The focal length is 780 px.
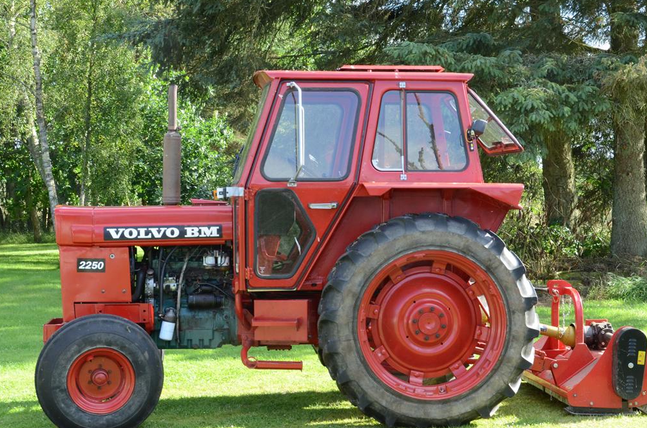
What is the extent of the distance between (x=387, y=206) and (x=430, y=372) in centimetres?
120

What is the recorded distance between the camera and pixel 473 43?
11678mm

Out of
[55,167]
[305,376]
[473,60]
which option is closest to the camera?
[305,376]

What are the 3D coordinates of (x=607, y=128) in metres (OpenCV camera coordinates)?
(4.93, -1.49, 13.44)

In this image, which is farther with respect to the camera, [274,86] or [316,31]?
[316,31]

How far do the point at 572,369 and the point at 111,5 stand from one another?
15889 millimetres

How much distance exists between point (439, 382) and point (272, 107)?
232 centimetres

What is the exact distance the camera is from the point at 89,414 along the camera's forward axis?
507cm

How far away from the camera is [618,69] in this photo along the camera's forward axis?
421 inches

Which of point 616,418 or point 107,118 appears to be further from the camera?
point 107,118

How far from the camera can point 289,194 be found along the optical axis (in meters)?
5.22

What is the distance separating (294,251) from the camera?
5.30m

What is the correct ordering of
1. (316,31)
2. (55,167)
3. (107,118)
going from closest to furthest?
(316,31) < (107,118) < (55,167)

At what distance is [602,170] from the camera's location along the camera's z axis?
622 inches

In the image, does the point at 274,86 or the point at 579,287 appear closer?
the point at 274,86

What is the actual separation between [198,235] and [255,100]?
8877mm

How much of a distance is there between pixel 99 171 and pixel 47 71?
348 centimetres

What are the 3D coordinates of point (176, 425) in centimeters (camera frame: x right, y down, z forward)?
(-101, 146, 539)

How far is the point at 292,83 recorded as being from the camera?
5.16 meters

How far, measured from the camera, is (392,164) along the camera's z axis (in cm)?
529

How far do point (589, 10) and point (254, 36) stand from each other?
5196mm

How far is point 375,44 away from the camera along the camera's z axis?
511 inches

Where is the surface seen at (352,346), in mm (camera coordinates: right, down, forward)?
(188, 871, 5092)
